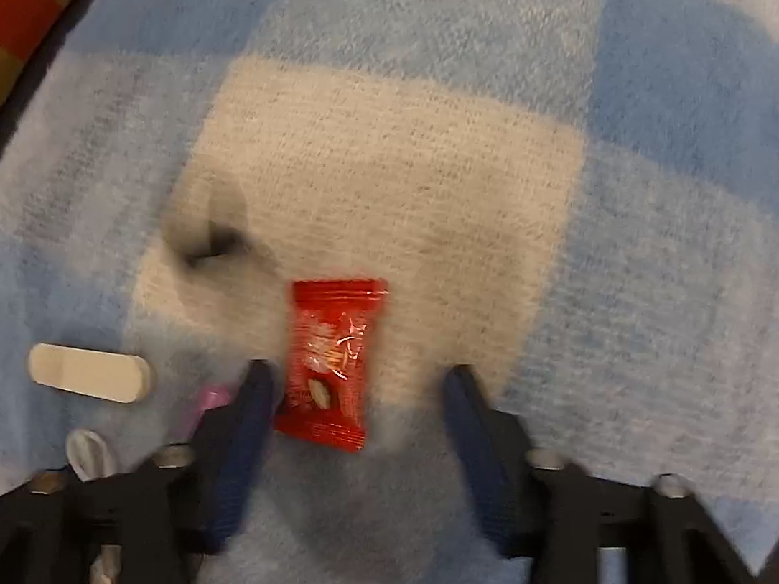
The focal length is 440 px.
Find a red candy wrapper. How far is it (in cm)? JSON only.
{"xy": [324, 404], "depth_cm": 10.9}
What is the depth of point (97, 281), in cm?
14.6
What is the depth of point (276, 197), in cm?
13.8
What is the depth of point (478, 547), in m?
0.107
